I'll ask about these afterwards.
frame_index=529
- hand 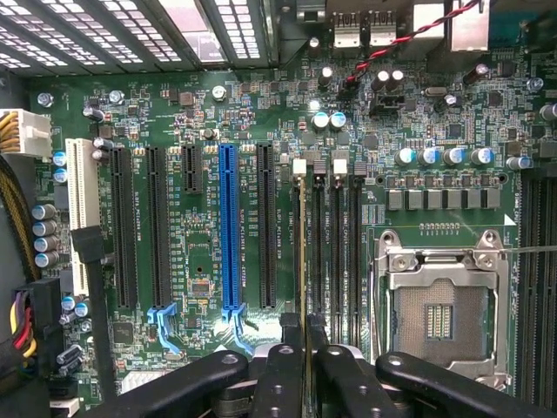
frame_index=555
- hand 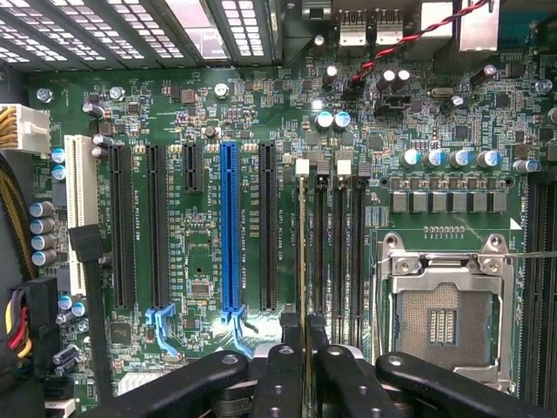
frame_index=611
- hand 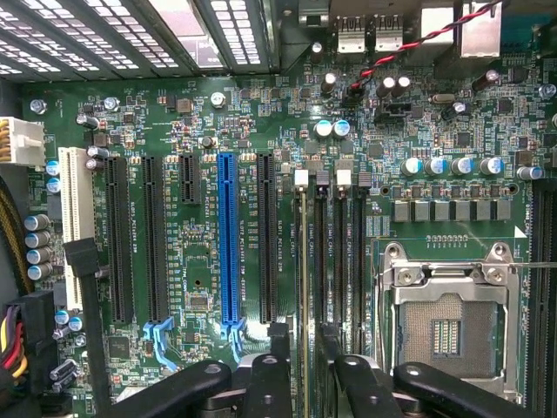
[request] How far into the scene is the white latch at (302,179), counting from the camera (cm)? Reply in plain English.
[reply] In this image, the depth of the white latch at (302,179) is roughly 16 centimetres.
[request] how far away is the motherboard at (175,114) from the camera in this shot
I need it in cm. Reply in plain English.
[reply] Along the camera's viewing axis, the motherboard at (175,114) is 18 centimetres out.
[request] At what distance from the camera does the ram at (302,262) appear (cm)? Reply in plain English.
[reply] The camera sees the ram at (302,262) at a depth of 18 centimetres.
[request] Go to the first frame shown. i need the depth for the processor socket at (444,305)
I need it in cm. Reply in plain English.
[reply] The distance from the camera to the processor socket at (444,305) comes out to 19 centimetres.
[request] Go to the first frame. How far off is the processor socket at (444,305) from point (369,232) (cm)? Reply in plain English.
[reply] Taking depth into account, point (369,232) and the processor socket at (444,305) are 6 centimetres apart.
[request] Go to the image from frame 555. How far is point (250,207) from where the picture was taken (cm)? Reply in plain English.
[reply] The distance from the camera to point (250,207) comes out to 19 centimetres.
